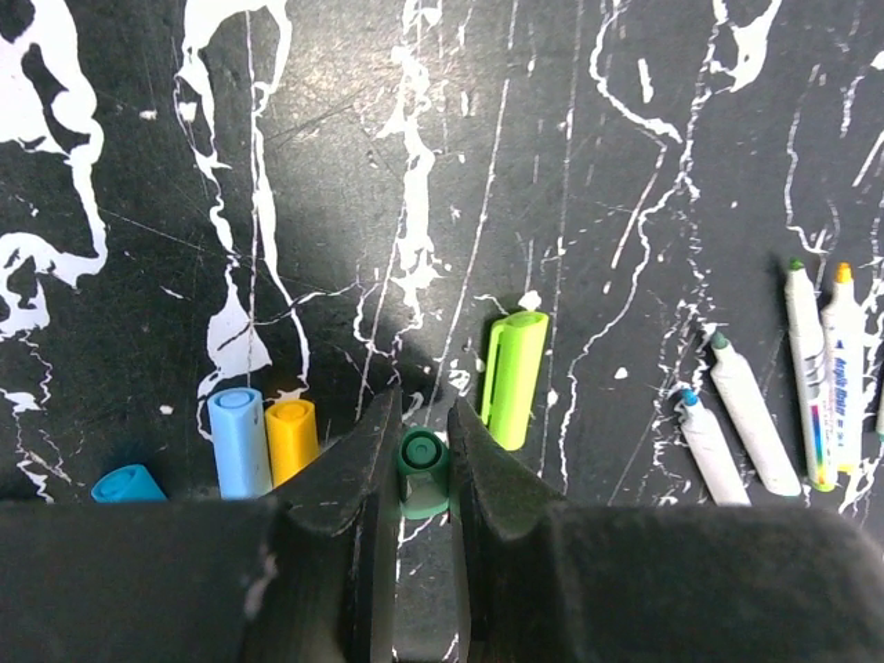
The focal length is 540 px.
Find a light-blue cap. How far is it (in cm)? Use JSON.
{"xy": [127, 484], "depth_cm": 12.5}
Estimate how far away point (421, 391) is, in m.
0.153
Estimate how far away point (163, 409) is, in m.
0.128
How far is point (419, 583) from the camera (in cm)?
18.4
